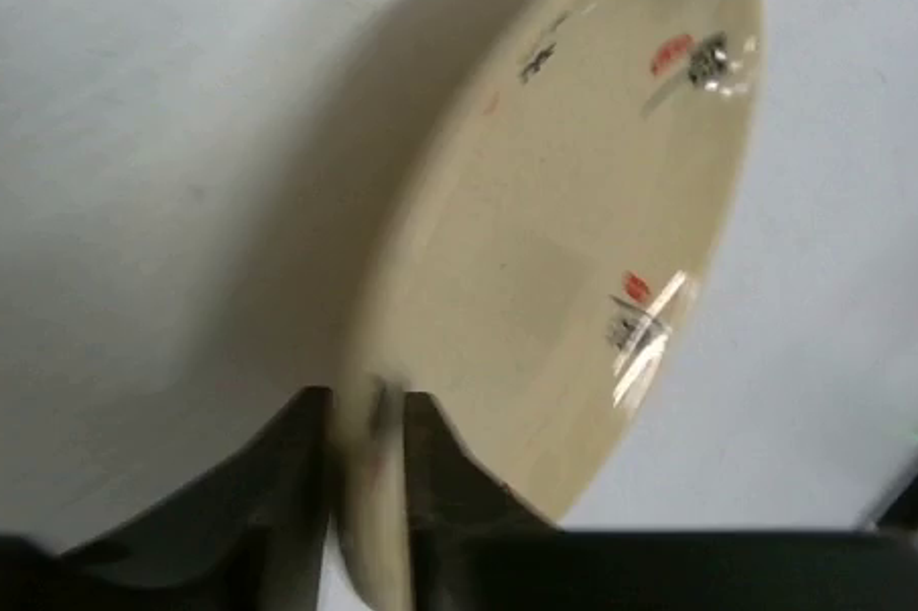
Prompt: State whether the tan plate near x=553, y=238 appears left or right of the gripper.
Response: Right.

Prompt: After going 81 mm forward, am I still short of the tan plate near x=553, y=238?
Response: Nope.

